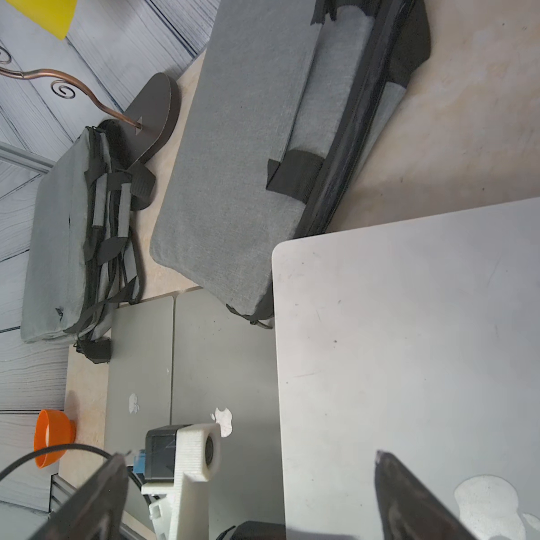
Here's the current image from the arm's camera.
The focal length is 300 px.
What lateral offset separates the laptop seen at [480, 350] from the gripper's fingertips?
Roughly 11.4 cm right.

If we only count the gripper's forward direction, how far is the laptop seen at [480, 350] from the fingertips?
The laptop seen at [480, 350] is 6.0 cm ahead.

